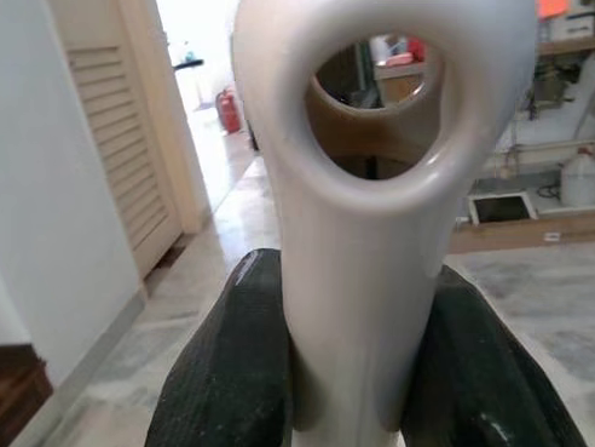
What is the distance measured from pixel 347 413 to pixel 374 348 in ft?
0.051

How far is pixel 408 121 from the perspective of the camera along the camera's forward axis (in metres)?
0.065

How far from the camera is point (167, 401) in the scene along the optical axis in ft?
0.200

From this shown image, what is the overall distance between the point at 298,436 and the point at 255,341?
0.090ft

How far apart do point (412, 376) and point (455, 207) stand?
0.097 ft

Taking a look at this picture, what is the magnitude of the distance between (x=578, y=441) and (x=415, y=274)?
3.0 cm

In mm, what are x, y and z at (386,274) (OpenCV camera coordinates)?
(11, 6, 58)

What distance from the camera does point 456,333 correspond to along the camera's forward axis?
0.068 m

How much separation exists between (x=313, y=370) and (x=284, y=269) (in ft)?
0.052

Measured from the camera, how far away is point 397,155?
0.063 metres

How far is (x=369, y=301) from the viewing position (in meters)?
0.060

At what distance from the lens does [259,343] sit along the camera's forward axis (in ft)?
0.208

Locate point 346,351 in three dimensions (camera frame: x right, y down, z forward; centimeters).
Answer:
(0.7, 1.7, 6.5)

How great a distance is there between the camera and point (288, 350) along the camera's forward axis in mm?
70

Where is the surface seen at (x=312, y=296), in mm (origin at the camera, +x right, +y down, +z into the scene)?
(2, 9, 62)

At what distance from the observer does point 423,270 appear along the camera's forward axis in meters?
0.060

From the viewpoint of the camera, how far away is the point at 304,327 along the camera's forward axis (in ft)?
0.214
